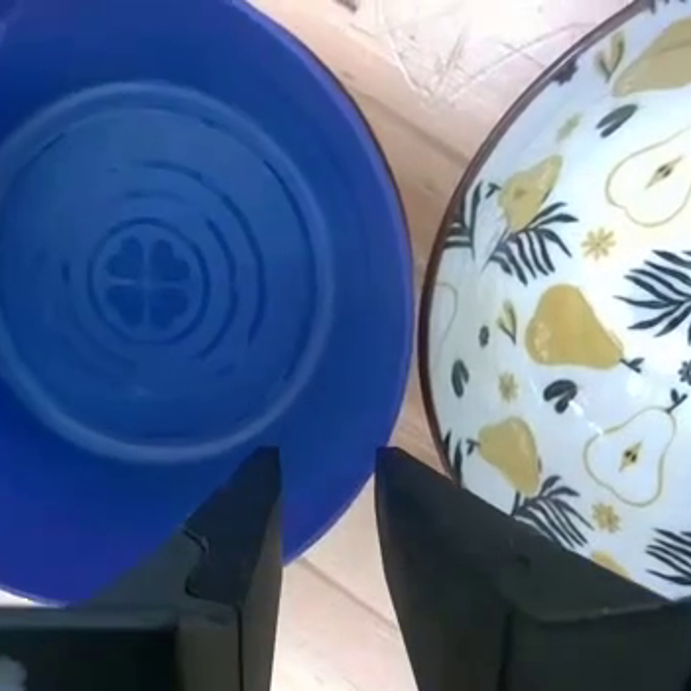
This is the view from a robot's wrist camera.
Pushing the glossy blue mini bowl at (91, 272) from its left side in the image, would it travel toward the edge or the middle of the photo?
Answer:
The middle
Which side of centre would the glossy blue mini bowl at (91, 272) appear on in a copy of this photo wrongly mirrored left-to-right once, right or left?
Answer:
Right
